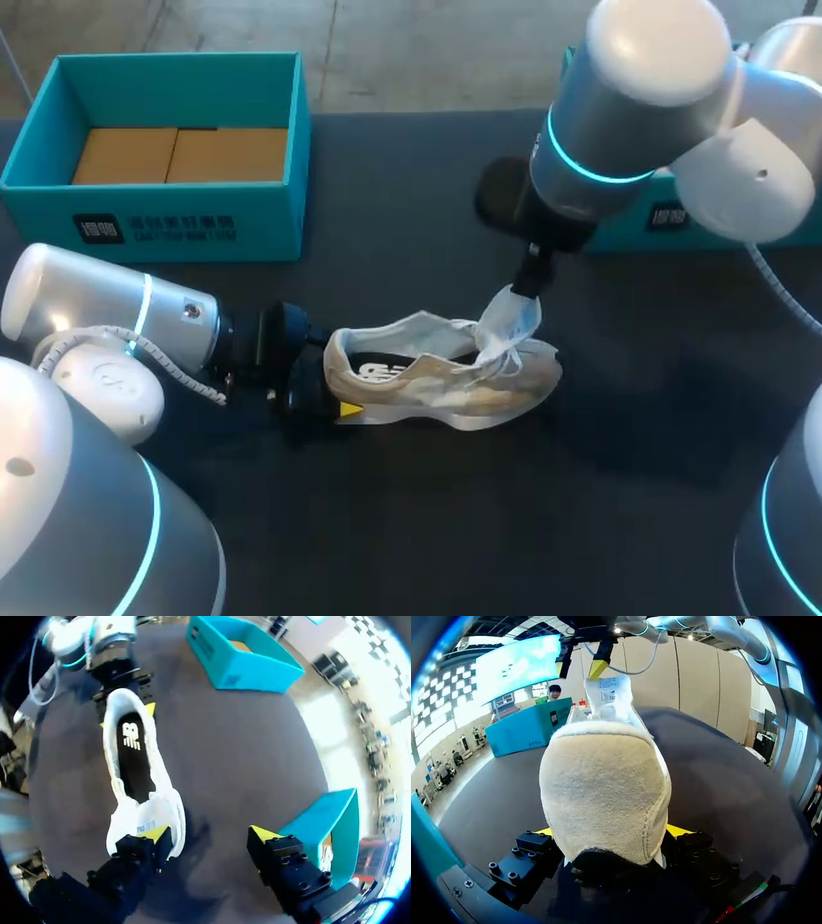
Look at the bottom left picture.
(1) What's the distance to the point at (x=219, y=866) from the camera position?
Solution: ~25.1 centimetres
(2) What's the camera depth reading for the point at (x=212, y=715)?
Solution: ~32.9 centimetres
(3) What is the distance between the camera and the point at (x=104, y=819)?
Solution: ~22.0 centimetres
